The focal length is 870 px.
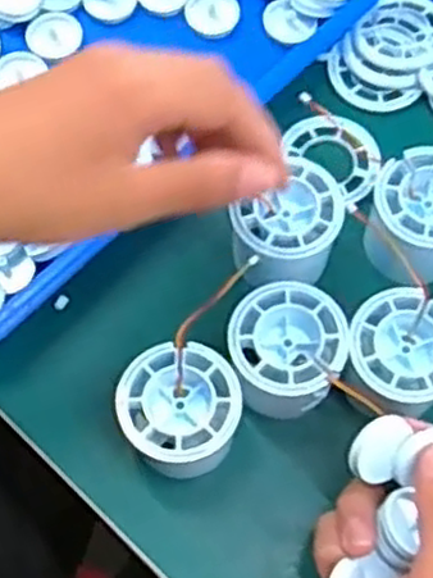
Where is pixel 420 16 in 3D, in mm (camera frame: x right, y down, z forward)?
(120, -159, 519)

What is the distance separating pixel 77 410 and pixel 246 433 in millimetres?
89

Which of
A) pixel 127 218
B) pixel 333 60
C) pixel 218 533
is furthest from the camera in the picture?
pixel 333 60

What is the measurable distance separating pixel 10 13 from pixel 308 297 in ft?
0.831

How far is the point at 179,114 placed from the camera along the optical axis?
33.4 cm

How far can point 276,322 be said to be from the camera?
415mm

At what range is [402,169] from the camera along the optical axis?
43.8 cm

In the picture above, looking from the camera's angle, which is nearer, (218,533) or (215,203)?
(215,203)

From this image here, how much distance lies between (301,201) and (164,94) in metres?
0.130

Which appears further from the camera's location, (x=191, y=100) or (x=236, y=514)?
(x=236, y=514)

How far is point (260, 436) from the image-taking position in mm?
433

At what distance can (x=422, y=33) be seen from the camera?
517 mm

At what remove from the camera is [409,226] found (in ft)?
1.405

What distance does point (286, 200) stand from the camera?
43.9cm

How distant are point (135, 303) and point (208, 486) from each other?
10.8 cm

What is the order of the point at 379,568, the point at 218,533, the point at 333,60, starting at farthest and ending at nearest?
the point at 333,60 → the point at 218,533 → the point at 379,568

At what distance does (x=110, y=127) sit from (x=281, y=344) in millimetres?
143

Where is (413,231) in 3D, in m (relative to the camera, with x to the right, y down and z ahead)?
(0.096, -0.028, 0.426)

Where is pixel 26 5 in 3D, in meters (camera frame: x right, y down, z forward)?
(-0.110, -0.163, 0.519)

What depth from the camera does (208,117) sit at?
0.338 meters

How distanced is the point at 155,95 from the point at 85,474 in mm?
203

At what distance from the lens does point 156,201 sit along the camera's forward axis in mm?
330
